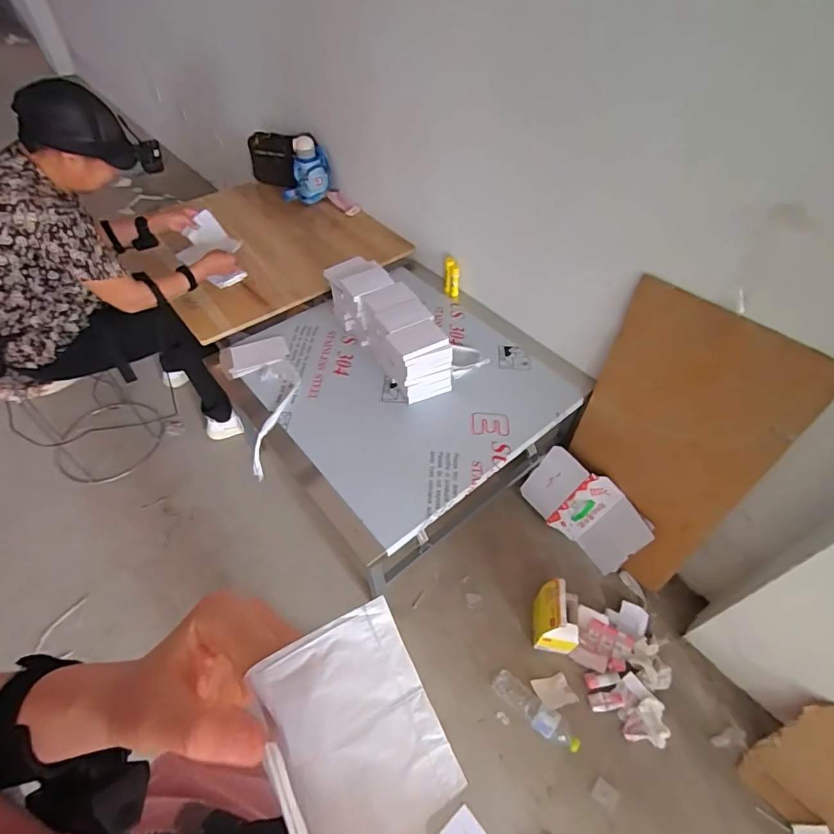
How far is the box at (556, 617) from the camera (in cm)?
126.6
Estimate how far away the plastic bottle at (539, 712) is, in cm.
121.2
